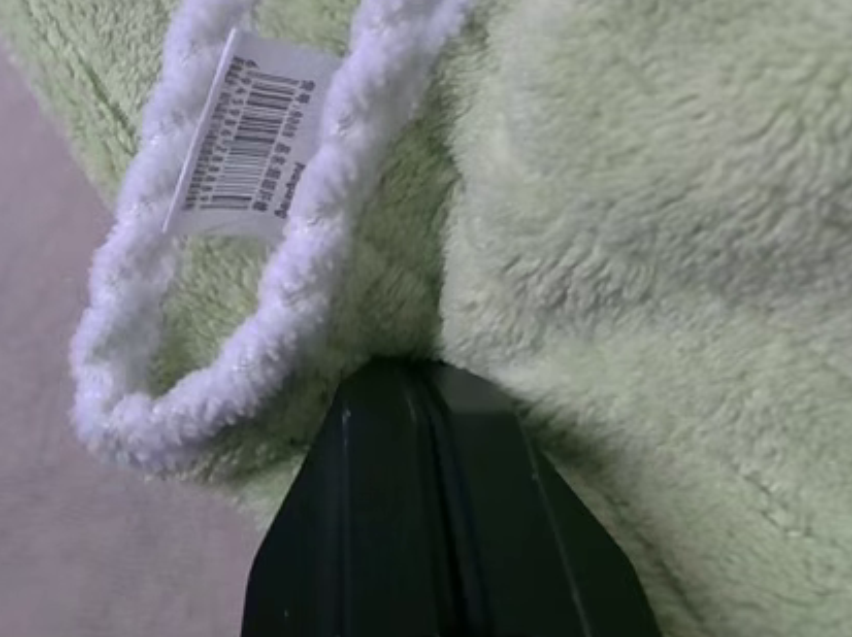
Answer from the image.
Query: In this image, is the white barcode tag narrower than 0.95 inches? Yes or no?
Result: Yes
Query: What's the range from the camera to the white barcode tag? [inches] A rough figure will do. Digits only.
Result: 3
